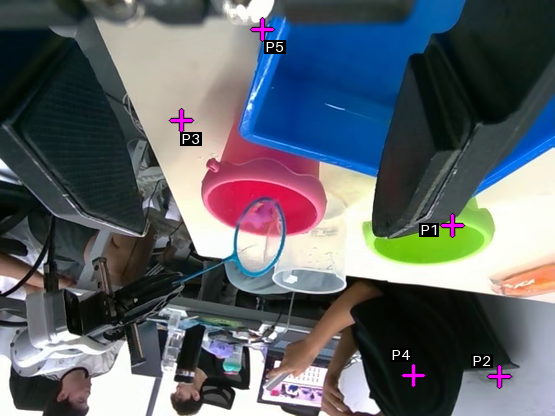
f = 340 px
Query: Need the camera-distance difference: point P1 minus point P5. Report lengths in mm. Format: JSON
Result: {"result_mm": 112}
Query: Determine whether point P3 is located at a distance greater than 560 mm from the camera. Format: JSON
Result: {"result": false}
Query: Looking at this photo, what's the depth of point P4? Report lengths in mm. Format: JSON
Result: {"result_mm": 811}
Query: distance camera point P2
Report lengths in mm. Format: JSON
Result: {"result_mm": 915}
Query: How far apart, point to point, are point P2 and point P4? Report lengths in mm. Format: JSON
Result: {"result_mm": 301}
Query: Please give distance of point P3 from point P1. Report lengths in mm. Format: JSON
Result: {"result_mm": 301}
